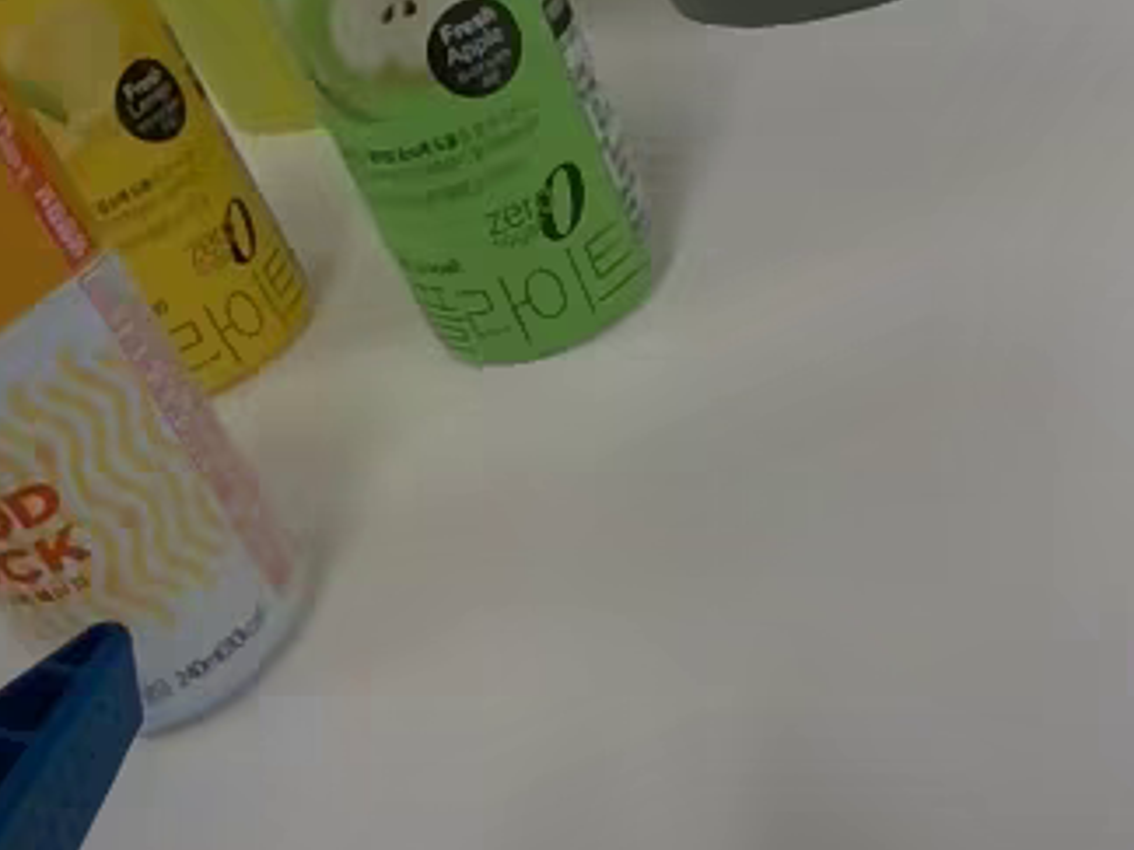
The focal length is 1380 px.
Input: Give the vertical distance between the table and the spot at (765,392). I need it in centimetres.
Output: 0.0 cm
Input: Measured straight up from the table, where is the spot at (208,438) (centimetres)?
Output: 4.6 cm
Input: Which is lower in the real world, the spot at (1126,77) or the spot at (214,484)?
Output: The spot at (1126,77)
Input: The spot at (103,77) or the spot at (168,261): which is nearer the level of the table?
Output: The spot at (168,261)
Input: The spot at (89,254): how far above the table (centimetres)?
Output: 8.8 cm
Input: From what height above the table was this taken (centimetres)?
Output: 16.9 cm
